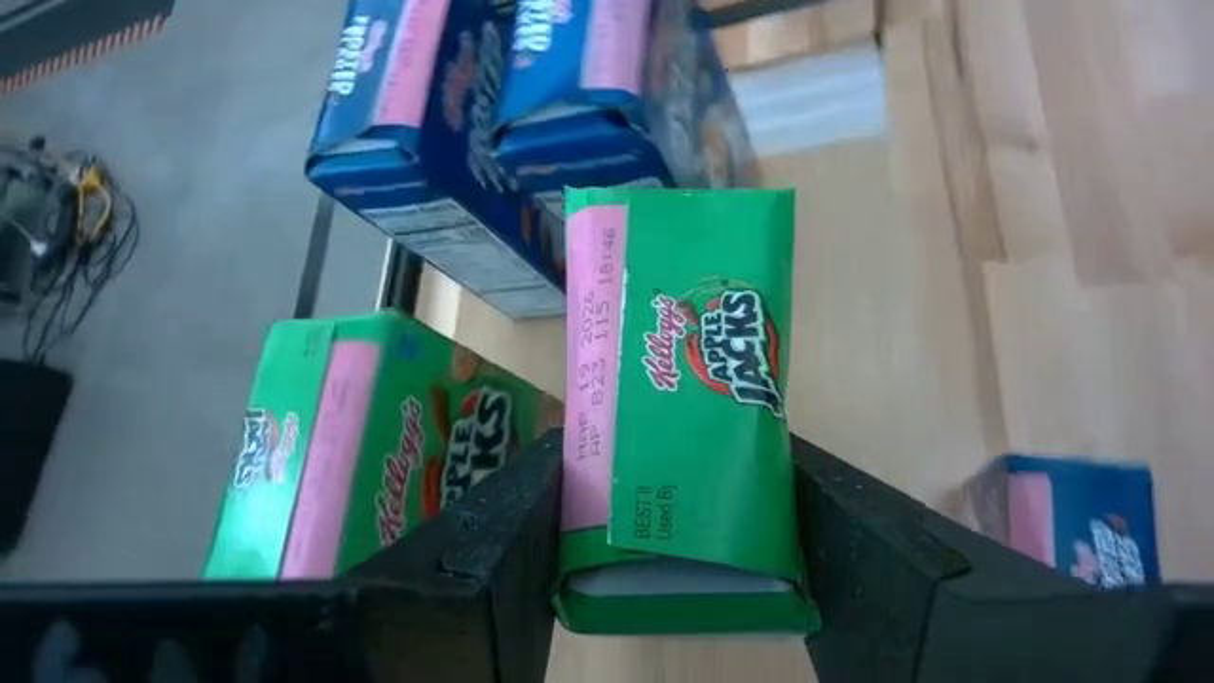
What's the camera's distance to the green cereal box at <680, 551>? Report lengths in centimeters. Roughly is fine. 8 centimeters
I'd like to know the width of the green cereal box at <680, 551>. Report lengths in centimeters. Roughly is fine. 3 centimeters
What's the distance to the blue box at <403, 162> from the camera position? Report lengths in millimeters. 165 millimeters
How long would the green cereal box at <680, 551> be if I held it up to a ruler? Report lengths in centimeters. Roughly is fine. 7 centimeters
